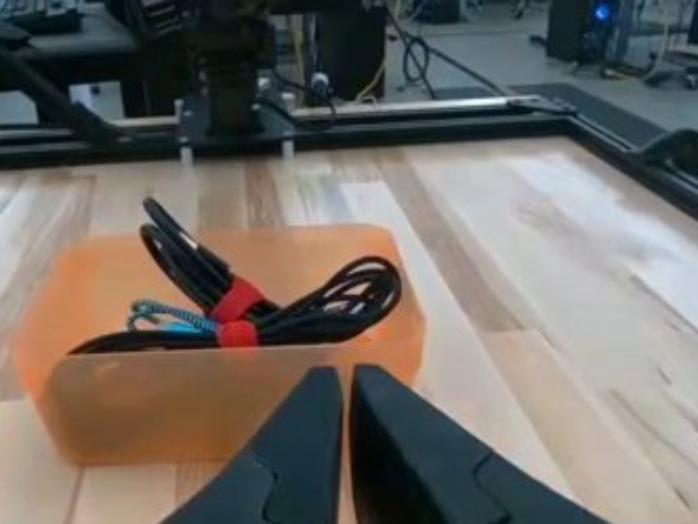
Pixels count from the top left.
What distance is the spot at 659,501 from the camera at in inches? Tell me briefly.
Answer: About 12.3 in.
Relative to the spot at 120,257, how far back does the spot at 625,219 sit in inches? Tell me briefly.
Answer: About 7.9 in further away.
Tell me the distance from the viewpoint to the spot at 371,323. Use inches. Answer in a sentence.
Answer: It's roughly 13.3 in from the lens.
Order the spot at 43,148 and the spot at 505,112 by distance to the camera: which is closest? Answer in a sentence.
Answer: It looks like the spot at 43,148 is nearer.
